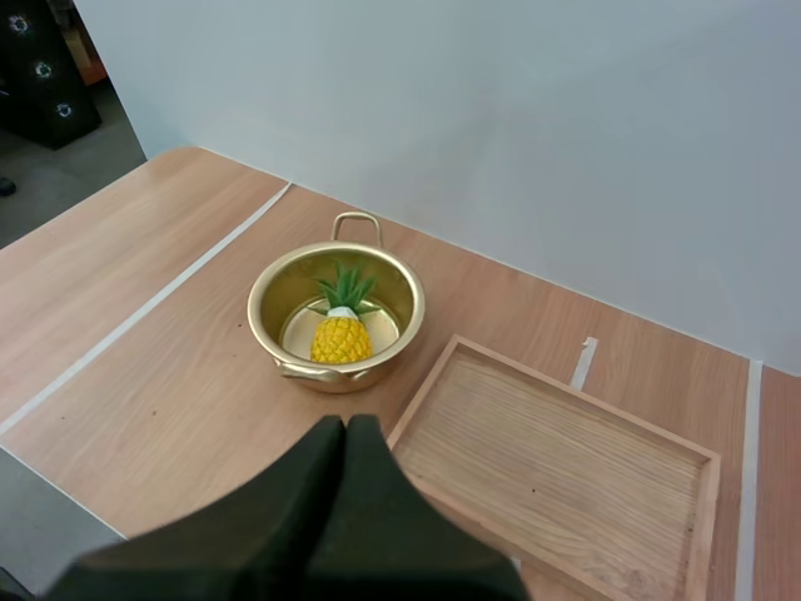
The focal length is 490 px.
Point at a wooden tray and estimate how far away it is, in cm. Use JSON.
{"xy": [568, 482], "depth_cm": 41.5}
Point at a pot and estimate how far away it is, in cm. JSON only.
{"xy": [284, 291], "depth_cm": 50.4}
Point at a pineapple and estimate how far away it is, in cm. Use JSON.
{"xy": [341, 341], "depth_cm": 45.7}
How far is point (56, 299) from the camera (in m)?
0.536
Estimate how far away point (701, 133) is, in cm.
39.7
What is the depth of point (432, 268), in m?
0.593
